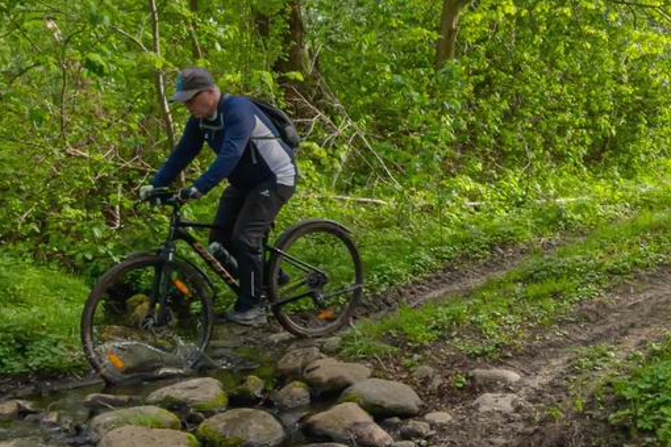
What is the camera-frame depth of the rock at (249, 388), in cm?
555.9
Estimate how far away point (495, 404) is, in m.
5.047
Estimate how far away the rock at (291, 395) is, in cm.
542.2
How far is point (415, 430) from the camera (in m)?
4.785
